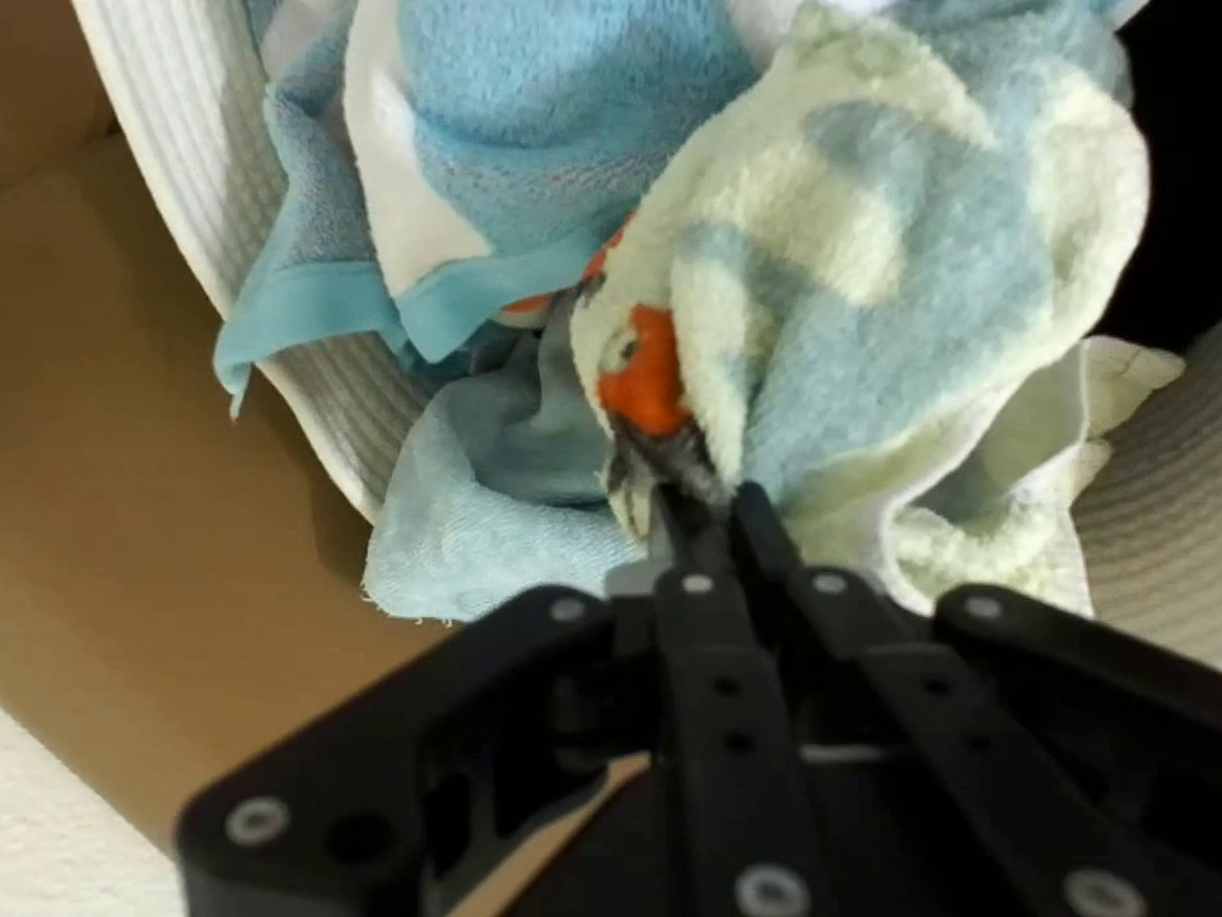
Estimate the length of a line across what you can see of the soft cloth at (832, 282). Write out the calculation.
Real size ~ 8.4 cm
Endpoints: (611, 251), (1095, 319)
Apparent size = sqrt((1095 - 611)**2 + (319 - 251)**2) = 489 px
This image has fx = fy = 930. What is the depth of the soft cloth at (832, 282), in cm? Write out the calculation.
Depth = focal length * real size / apparent size = 930 * 8.4 / 489 = 16.0 cm
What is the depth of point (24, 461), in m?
0.365
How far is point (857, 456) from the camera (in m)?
0.157
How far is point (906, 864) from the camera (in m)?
0.083
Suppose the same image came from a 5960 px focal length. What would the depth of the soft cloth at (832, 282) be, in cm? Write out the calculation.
Depth = focal length * real size / apparent size = 5960 * 8.4 / 489 = 102.4 cm
